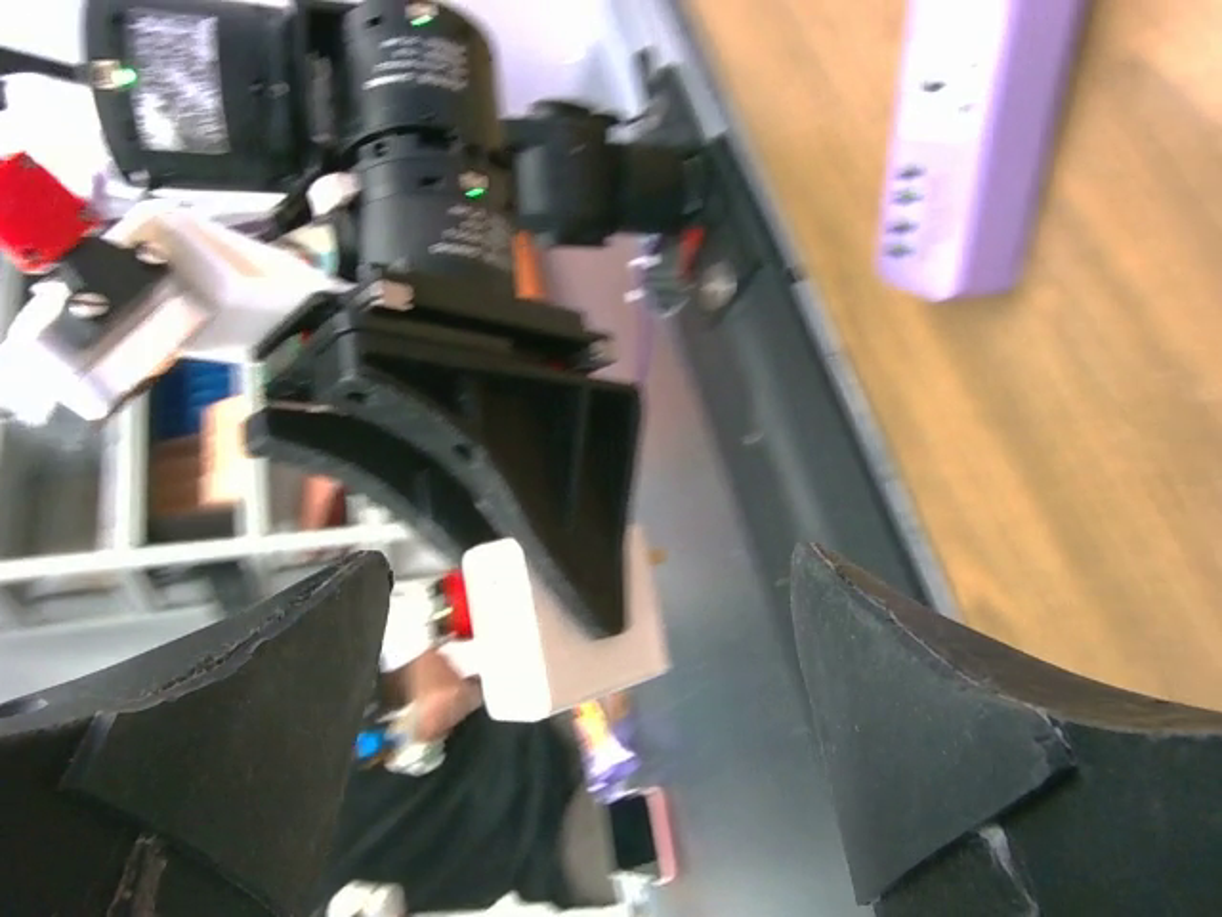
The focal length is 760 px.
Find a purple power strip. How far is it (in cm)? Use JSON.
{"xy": [986, 67], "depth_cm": 26.2}
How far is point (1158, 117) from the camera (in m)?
0.248
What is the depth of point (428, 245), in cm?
22.1
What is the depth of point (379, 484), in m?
0.239
